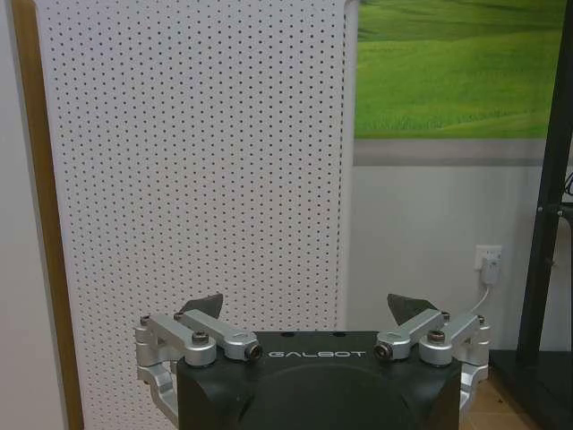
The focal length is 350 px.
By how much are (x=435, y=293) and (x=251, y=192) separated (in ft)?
2.804

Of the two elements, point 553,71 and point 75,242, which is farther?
point 553,71

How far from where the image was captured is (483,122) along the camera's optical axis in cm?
107.9

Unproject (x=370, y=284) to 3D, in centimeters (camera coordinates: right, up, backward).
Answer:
(28.0, -22.1, -120.4)

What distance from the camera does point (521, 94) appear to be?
1.057 meters

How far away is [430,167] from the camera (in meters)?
1.115

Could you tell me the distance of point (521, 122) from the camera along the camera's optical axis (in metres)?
1.072

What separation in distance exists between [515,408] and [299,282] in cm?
86.3

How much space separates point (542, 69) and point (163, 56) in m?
1.080

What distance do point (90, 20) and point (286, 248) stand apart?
0.512 metres

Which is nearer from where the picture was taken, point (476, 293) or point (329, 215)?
point (329, 215)

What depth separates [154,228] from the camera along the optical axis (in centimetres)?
65.3

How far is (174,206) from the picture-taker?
2.110ft

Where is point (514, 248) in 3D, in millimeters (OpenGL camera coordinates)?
(742, -95, -1148)

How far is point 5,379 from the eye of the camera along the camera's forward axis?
763 mm

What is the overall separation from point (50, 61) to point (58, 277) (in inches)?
16.69

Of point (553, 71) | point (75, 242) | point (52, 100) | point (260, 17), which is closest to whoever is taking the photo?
point (260, 17)

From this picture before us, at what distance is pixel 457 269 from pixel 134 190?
3.355 ft

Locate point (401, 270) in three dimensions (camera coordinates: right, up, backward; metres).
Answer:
(0.382, -0.173, -1.187)

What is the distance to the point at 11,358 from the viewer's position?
752mm

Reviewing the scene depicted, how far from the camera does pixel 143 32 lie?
1.922ft

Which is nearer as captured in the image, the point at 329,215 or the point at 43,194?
the point at 329,215

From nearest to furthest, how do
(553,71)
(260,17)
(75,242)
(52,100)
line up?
(260,17) < (52,100) < (75,242) < (553,71)
